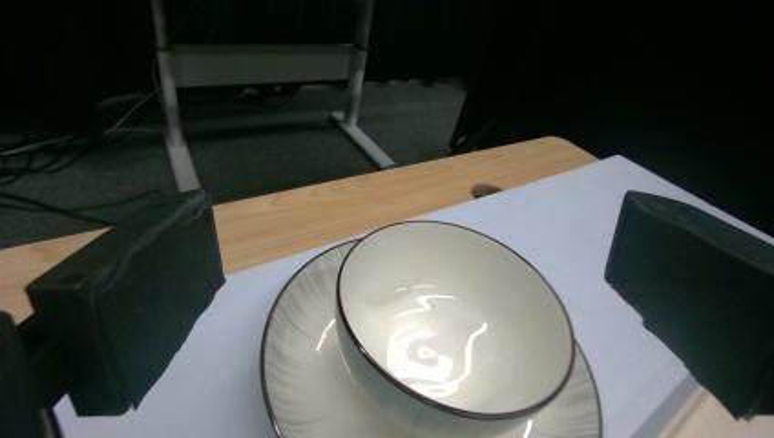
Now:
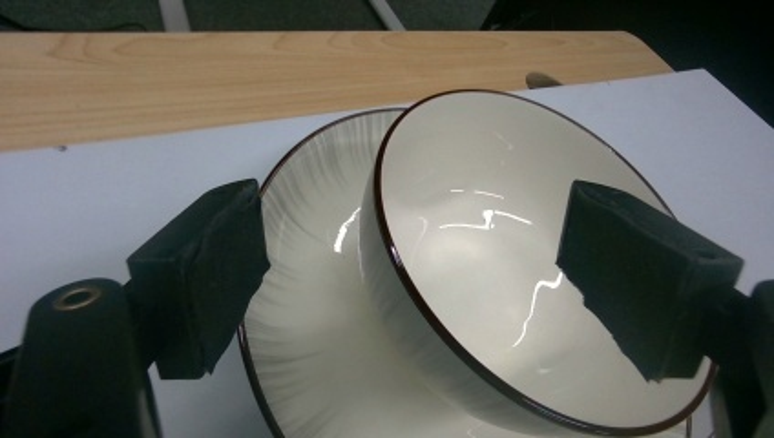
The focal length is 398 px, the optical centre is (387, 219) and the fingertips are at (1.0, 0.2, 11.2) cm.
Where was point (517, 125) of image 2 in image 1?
[437, 238]
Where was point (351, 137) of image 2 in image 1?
[330, 264]
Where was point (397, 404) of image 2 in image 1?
out of view
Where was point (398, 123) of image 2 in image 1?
[352, 251]
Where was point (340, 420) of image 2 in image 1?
out of view
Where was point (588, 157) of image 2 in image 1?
[490, 253]
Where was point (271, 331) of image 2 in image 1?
[287, 403]
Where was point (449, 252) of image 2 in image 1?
[402, 331]
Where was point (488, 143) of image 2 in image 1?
[422, 253]
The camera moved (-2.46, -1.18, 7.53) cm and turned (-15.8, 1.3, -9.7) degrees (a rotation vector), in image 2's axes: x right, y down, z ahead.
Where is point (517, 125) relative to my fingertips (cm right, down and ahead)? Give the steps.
In image 1: (437, 238)
Lens distortion: small
With the camera's turn undone = (437, 238) rotated by (15.8, -1.3, 9.7) degrees = (434, 135)
Disparity in x = 434 - 517 = -83 px
Pixels from centre = 434 - 387 = 47 px
Depth = (focal length * move right - pixels from centre * move ahead) / disparity = (398 * (-2.46) - 47 * 7.53) / (-83) = (-979.08 - 353.91) / (-83) = -1332.99 / (-83) = 16.1 cm
Right of the camera = (x - centre x) * depth / focal length = (517 - 387) * 16.1 / 398 = 5.3 cm
Down from the camera = (y - centre y) * depth / focal length = (125 - 219) * 16.1 / 398 = -3.8 cm
Offset = (right, down, depth) - fingertips = (5.3, -3.8, 16.1) - (1.0, 0.2, 11.2) = (4.3, -4.0, 4.9) cm
Between the fingers? no
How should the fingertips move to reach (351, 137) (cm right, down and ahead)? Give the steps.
In image 1: (330, 264)
Lens distortion: small
With the camera's turn undone = (330, 264) rotated by (15.8, -1.3, 9.7) degrees = (323, 143)
Disparity in x = 323 - 351 = -28 px
Pixels from centre = 323 - 387 = -64 px
Depth = (focal length * move right - pixels from centre * move ahead) / disparity = (398 * (-2.46) - (-64) * 7.53) / (-28) = (-979.08 - (-481.92)) / (-28) = -497.16 / (-28) = 17.8 cm
Right of the camera = (x - centre x) * depth / focal length = (351 - 387) * 17.8 / 398 = -1.6 cm
Down from the camera = (y - centre y) * depth / focal length = (137 - 219) * 17.8 / 398 = -3.7 cm
Offset = (right, down, depth) - fingertips = (-1.6, -3.7, 17.8) - (1.0, 0.2, 11.2) = (-2.6, -3.9, 6.6) cm
Between the fingers? no
